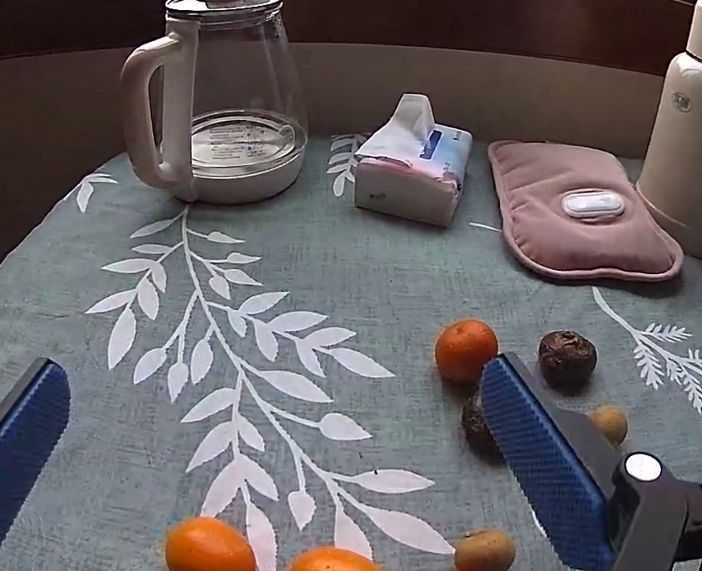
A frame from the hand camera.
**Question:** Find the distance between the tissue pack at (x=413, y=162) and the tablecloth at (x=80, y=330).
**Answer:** 30.8 cm.

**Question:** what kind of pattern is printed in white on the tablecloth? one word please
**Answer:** leaves

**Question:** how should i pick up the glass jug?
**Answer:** by its handle, gently and upright

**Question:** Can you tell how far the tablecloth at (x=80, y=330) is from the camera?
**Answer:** 31.4 cm.

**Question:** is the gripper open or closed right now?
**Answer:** the gripper is open, with its two blue-padded fingers spread wide apart.

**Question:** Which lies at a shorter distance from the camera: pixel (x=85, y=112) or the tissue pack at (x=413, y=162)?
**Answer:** The tissue pack at (x=413, y=162).

